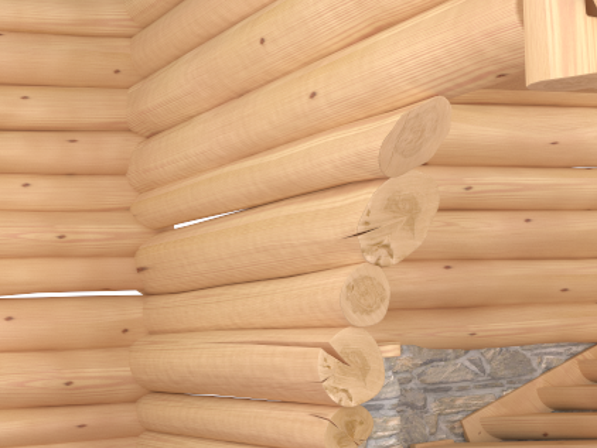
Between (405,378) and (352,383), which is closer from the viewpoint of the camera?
(352,383)

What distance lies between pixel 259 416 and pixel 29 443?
2432mm

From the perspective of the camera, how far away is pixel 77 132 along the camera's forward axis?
9.84 meters

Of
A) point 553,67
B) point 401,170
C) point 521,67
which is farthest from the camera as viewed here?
point 401,170

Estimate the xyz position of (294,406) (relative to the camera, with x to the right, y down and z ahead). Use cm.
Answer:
(-2, 112, 769)

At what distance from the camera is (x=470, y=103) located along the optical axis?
9451mm

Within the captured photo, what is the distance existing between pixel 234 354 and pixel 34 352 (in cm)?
225

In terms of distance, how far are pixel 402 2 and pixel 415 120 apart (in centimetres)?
61

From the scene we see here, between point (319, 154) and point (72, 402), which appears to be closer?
point (319, 154)

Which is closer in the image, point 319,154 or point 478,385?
point 319,154

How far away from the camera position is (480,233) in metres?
9.22

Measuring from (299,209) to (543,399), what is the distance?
2877 millimetres

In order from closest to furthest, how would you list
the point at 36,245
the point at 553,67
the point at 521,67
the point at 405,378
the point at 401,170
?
the point at 553,67
the point at 521,67
the point at 401,170
the point at 405,378
the point at 36,245

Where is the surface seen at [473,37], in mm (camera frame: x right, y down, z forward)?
(782, -843, 5932)

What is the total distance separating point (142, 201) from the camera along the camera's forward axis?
9.84 metres

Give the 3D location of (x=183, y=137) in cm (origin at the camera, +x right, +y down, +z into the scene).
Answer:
(-82, -62, 897)

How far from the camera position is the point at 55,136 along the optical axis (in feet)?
31.8

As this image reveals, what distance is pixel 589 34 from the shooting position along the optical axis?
529cm

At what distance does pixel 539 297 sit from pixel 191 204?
2638 millimetres

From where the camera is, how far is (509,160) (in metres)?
9.43

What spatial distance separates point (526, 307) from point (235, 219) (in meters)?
2.40

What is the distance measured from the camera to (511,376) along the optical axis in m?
9.38

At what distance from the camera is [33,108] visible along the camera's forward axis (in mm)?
9611
